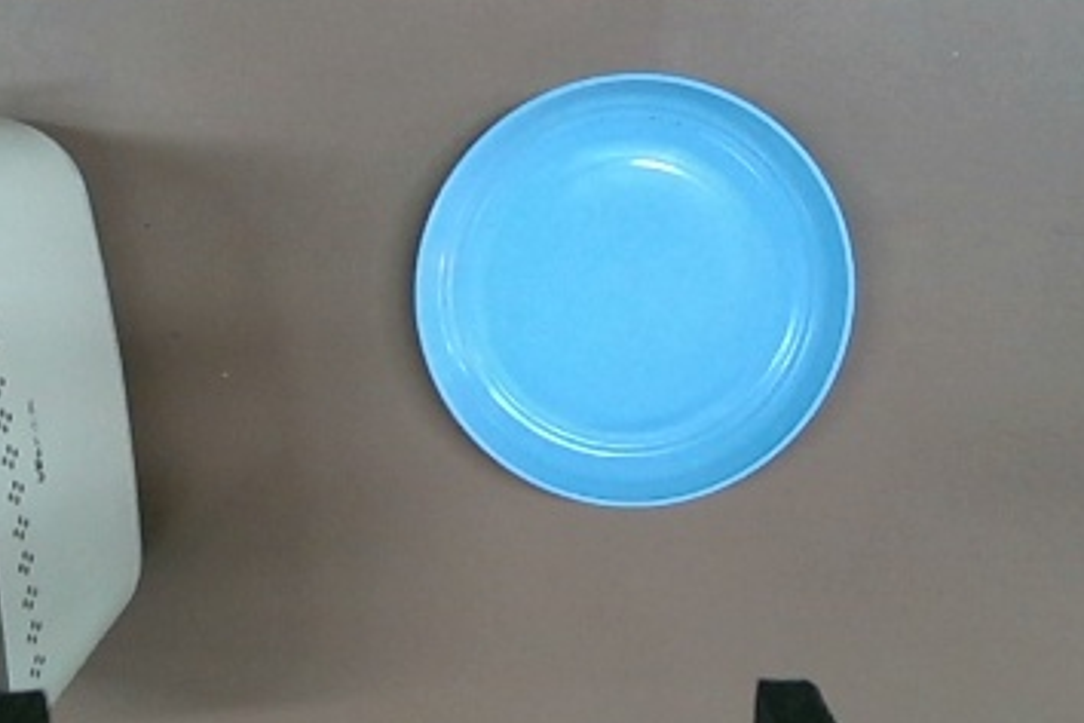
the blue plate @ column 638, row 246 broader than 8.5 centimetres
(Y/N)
Y.
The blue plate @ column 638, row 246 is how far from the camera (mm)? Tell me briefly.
The distance between the lens and the blue plate @ column 638, row 246 is 548 millimetres.
